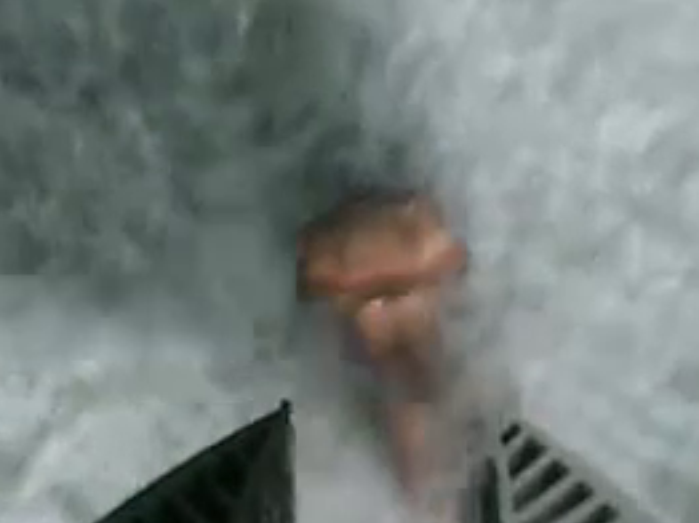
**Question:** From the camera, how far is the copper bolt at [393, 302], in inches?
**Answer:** 5.3 in

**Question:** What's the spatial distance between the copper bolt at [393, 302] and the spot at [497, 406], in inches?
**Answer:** 0.9 in

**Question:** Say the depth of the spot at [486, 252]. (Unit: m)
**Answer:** 0.147 m

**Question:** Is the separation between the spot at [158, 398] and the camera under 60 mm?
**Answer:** no

